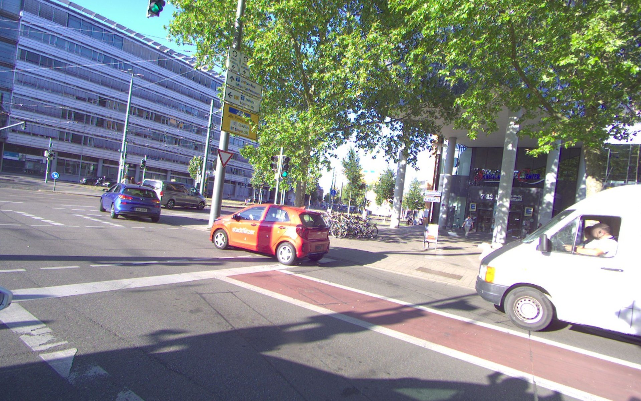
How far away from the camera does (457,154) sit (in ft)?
132

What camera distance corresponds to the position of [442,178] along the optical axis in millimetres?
39885

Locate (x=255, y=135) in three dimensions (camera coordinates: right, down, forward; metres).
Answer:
(-3.17, -3.41, 15.82)

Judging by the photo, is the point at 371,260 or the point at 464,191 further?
the point at 464,191

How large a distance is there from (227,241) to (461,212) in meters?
36.0

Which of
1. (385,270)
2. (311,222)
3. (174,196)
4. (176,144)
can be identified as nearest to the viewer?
(311,222)

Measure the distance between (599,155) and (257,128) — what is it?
44.6 ft

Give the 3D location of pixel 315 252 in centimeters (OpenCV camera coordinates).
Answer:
(-16, 109, 859)

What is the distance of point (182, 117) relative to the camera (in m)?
65.1

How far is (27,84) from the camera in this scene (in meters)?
46.6

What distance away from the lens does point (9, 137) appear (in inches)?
1800

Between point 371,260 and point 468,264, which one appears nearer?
point 371,260

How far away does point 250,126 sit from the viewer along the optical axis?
610 inches

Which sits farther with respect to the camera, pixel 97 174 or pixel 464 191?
pixel 97 174

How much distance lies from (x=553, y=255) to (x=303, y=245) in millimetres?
5110

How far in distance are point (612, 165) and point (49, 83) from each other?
2905 inches

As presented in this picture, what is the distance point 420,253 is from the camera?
1450 cm

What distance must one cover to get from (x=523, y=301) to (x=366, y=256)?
6021 mm

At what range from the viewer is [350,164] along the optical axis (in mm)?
38482

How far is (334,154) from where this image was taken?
15944mm

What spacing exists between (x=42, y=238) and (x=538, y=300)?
34.3 ft

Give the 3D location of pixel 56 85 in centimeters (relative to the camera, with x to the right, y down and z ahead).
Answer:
(-3938, -1773, 4888)

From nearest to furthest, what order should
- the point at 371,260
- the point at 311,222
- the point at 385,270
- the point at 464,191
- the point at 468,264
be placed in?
the point at 311,222 → the point at 385,270 → the point at 371,260 → the point at 468,264 → the point at 464,191
